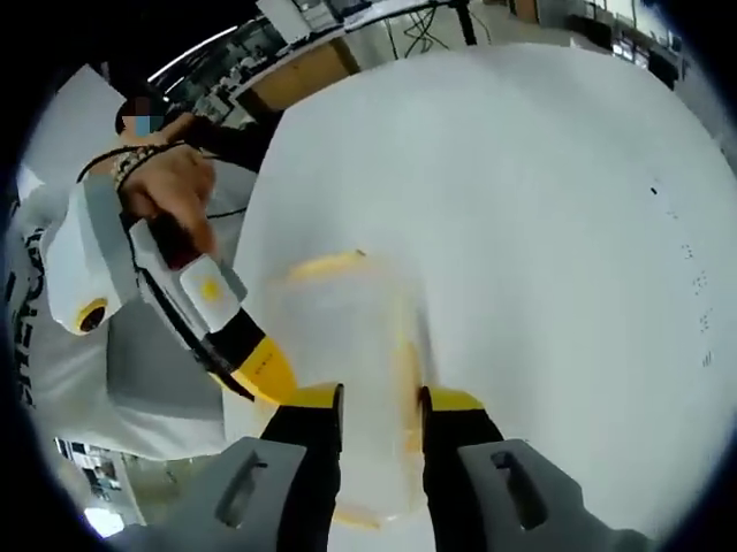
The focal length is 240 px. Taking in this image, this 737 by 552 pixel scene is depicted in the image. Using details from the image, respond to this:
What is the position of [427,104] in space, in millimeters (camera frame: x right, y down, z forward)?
(76, -270, 296)

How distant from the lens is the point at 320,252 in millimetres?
266

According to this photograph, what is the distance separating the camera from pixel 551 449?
12.1 centimetres

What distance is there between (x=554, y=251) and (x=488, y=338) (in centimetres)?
9.9

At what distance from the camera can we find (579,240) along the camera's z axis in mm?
165

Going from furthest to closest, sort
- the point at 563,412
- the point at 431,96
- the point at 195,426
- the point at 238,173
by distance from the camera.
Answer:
the point at 238,173 → the point at 431,96 → the point at 195,426 → the point at 563,412

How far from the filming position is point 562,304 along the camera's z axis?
0.158 meters

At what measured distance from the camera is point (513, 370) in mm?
159

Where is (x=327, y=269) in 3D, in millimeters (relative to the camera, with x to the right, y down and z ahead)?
(-53, -12, 255)

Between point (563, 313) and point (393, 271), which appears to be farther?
point (393, 271)

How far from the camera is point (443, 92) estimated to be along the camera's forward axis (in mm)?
295

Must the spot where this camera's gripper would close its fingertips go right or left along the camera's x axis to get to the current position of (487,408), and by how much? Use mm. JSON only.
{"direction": "right", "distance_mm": 74}

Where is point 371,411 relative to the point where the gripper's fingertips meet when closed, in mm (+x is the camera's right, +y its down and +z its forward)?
(-17, 57, 61)

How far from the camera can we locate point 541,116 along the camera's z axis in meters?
0.218

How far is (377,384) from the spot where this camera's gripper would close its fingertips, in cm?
7.6

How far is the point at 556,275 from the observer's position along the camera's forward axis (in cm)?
16.7

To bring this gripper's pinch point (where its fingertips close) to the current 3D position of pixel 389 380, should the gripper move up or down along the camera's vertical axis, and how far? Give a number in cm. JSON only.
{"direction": "down", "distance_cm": 2.8}

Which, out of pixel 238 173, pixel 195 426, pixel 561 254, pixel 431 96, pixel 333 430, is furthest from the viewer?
pixel 238 173

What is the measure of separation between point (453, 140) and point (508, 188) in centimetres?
9.8

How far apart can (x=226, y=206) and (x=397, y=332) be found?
371 millimetres

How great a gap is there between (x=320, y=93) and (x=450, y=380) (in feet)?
2.094

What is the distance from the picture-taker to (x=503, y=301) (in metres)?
0.180

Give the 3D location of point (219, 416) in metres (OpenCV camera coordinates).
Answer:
(-0.215, 0.185, 0.241)

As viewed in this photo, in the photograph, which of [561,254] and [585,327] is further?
[561,254]

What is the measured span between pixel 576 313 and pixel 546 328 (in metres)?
0.032

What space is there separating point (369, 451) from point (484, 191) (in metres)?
0.268

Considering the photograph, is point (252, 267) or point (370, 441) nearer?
point (370, 441)
